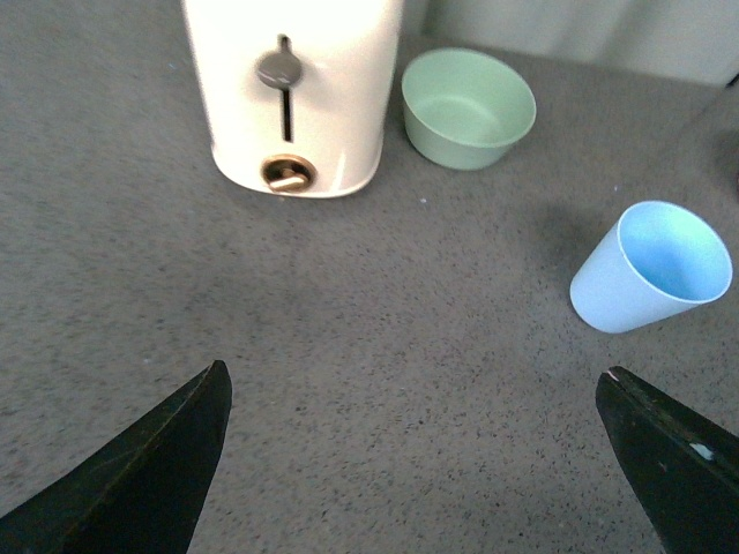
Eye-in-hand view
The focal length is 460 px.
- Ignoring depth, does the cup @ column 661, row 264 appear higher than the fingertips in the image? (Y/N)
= Y
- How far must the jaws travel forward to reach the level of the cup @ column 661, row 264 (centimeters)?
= 22.4
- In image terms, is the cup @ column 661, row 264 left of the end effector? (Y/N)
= N
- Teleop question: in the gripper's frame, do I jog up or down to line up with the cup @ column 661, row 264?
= down
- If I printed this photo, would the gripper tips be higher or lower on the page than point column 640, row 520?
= higher
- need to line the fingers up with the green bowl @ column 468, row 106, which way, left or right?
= right
